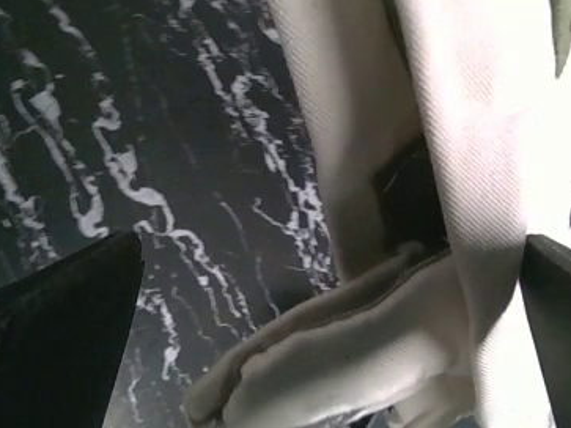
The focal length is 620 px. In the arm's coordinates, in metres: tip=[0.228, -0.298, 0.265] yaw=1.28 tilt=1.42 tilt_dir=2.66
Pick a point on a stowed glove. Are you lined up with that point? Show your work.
Stowed glove: pixel (512, 117)
Spot straight below the gripper: (327, 246)
Error right in the picture ≈ 0.000 m
Error up in the picture ≈ 0.018 m
Picture right, in the arm's axes = (cos(yaw), sin(yaw)) = (cos(1.28), sin(1.28)) = (0.287, 0.958)
Picture up, in the arm's axes = (-sin(yaw), cos(yaw)) = (-0.958, 0.287)
Move = error right * picture right + error up * picture up = 0.000 * (0.287, 0.958) + 0.018 * (-0.958, 0.287) = (-0.017, 0.005) m
Target = tip + move = (0.228, -0.298) + (-0.017, 0.005) = (0.211, -0.293) m
Distance to move = sqrt((-0.017)^2 + 0.005^2) = 0.018 m
Lined up (within 0.02 m)? 0.018 < 0.02, so yes
